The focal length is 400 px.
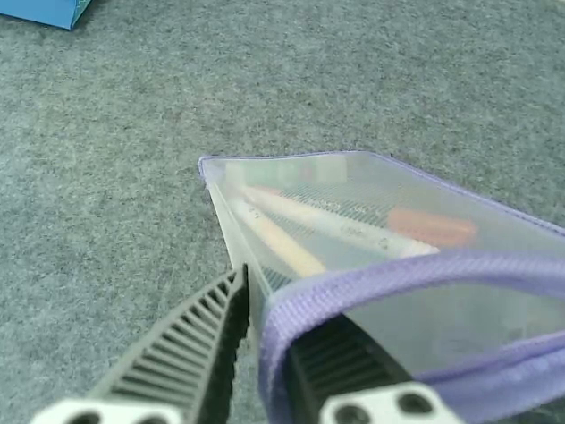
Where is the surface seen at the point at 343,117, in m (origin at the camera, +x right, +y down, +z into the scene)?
(0.049, -0.075, 0.321)

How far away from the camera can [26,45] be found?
1.077ft

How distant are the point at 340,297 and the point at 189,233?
18.8cm

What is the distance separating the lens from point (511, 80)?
13.74 inches

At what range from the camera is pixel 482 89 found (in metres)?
0.343

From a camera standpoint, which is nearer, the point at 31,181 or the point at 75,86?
the point at 31,181

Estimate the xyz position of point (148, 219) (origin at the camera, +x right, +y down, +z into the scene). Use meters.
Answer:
(-0.091, 0.005, 0.275)

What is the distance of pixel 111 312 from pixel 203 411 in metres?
0.194

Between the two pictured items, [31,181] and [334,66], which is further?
[334,66]

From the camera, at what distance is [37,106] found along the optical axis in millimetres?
305

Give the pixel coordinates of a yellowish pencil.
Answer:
(275, 241)

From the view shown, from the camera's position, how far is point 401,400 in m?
0.077

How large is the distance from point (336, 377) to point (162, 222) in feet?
0.694

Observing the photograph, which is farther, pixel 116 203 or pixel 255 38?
pixel 255 38

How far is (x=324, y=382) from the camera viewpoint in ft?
0.283

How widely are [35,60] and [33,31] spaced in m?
0.032

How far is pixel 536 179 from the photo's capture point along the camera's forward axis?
0.311 metres

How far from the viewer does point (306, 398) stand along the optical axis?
0.083 m

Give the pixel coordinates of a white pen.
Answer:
(337, 225)
